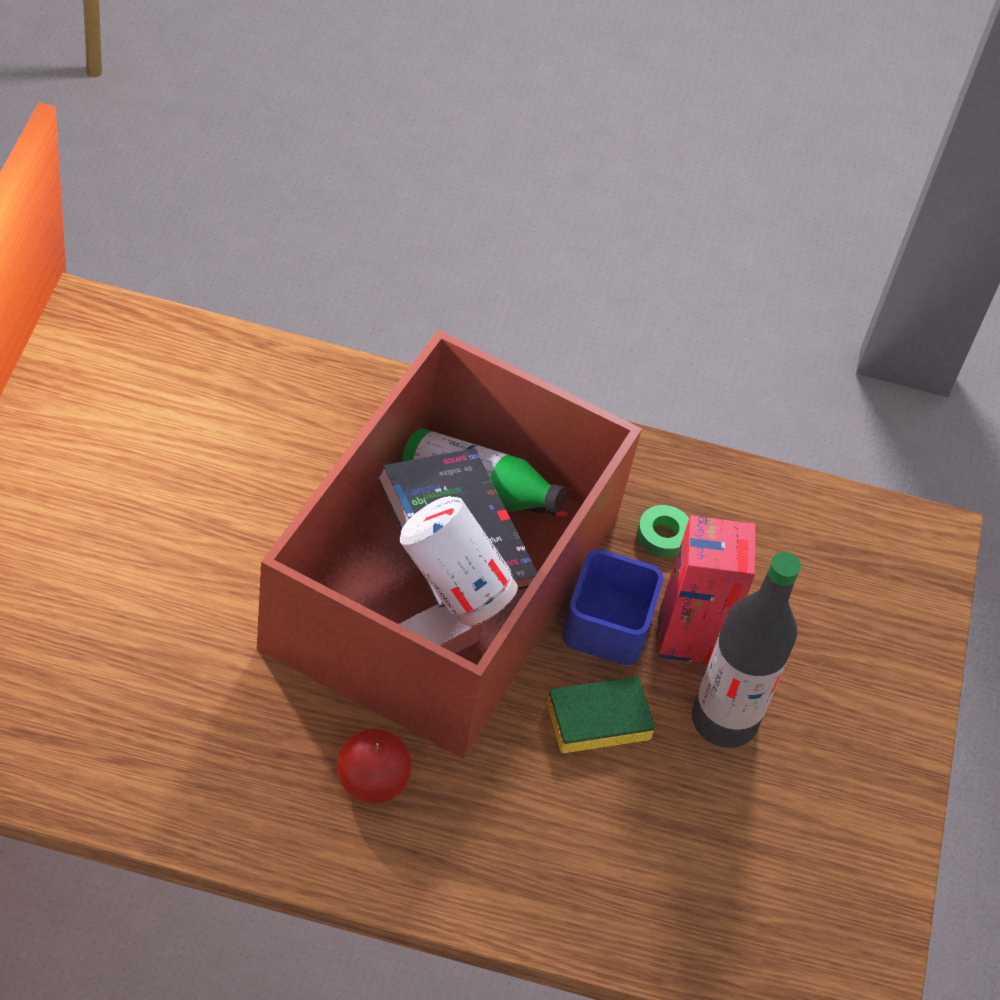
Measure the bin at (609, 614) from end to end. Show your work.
Real size ≈ 11.6 cm
Opposite edges: (597, 655), (627, 557)
Apparent size = √((627 - 597)² + (655 - 557)²) = 102 px
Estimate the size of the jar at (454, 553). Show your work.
Real size ≈ 13.5 cm
Opposite edges: (422, 508), (496, 613)
Apparent size = √((496 - 422)² + (613 - 508)²) = 128 px
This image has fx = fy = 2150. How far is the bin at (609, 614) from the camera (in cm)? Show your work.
Distance from the camera = focal length · real size / apparent size = 2150 · 11.6 / 102 = 244.5 cm
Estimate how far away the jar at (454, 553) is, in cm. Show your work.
Distance from the camera = focal length · real size / apparent size = 2150 · 13.5 / 128 = 226.8 cm
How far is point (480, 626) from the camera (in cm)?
237.1
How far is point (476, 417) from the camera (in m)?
2.505
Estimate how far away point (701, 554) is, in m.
2.280
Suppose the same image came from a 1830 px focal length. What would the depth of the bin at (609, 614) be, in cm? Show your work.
Distance from the camera = focal length · real size / apparent size = 1830 · 11.6 / 102 = 208.1 cm
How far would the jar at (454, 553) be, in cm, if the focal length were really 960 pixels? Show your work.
Distance from the camera = focal length · real size / apparent size = 960 · 13.5 / 128 = 101.2 cm
